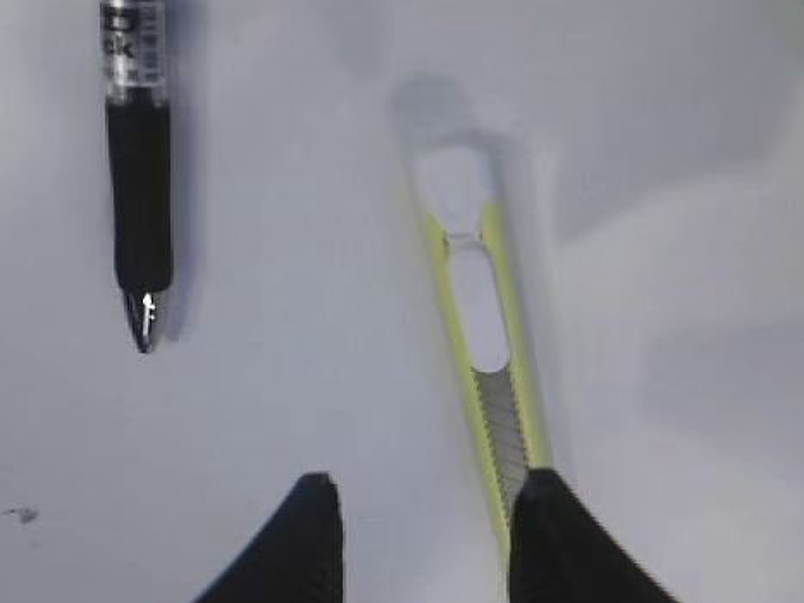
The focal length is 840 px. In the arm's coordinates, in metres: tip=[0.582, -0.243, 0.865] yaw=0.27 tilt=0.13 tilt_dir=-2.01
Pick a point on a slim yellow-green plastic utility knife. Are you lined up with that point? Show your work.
Slim yellow-green plastic utility knife: at (482, 352)
Where the gripper would land: (441, 306)
Gap right in the image ~ 0.009 m
Gap up in the image ~ -0.010 m
Image right, in the arm's axes = (cos(yaw), sin(yaw)) = (cos(0.27), sin(0.27)) = (0.964, 0.267)
Image up, in the arm's axes = (-sin(yaw), cos(yaw)) = (-0.267, 0.964)
Move = gap right * image right + gap up * image up = 0.009 * (0.964, 0.267) + (-0.010) * (-0.267, 0.964) = (0.011, -0.007) m
Goal = tip + move = (0.582, -0.243) + (0.011, -0.007) = (0.593, -0.250) m
Distance to move = sqrt(0.011**2 + (-0.007)**2) = 0.013 m
Lined up (within 0.02 m)? 0.013 < 0.02, so yes
